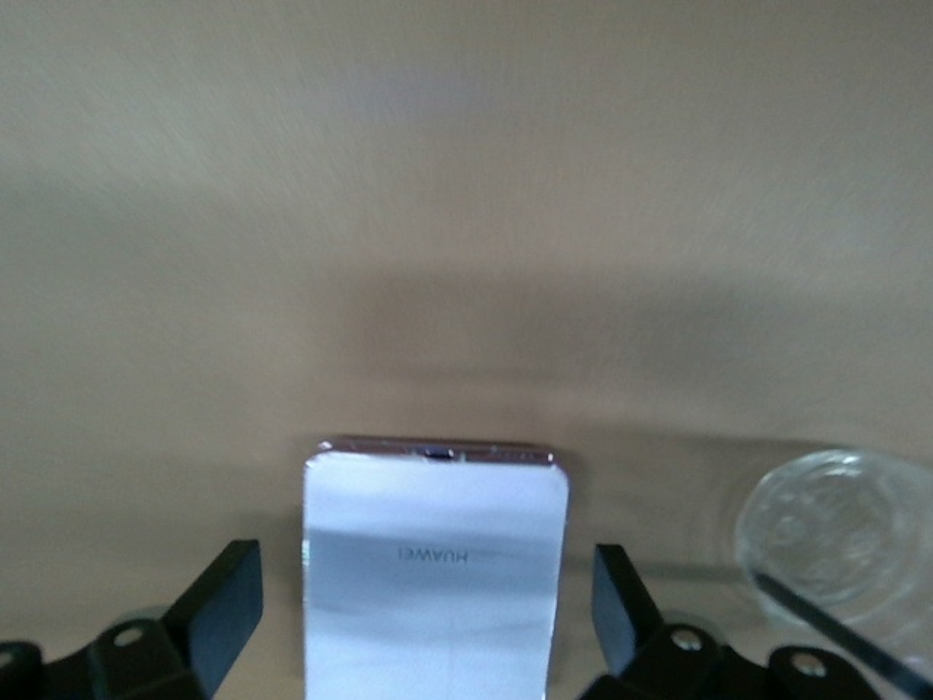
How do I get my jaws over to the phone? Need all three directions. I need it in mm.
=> 0 millimetres left / 2 millimetres up / 3 millimetres forward
